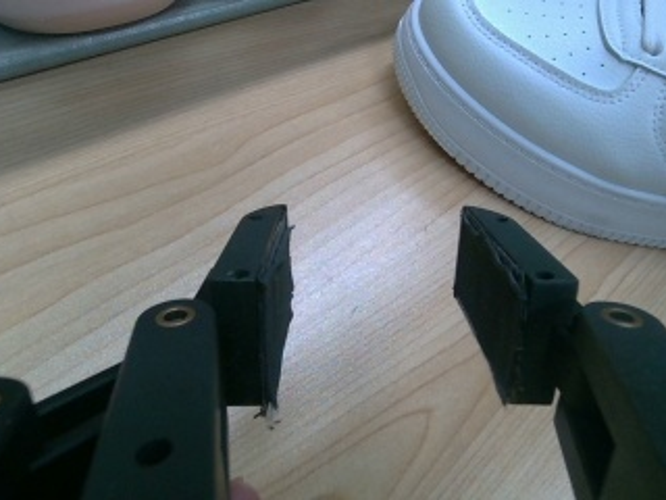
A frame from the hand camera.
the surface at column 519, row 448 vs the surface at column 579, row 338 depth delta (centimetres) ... 7.5
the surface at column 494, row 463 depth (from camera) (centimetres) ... 14.4
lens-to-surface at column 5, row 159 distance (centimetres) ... 16.5
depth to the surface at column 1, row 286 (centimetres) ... 14.3
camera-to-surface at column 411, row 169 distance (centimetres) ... 20.3
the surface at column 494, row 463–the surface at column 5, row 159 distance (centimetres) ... 20.0
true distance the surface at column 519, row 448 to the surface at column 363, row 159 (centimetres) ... 12.8
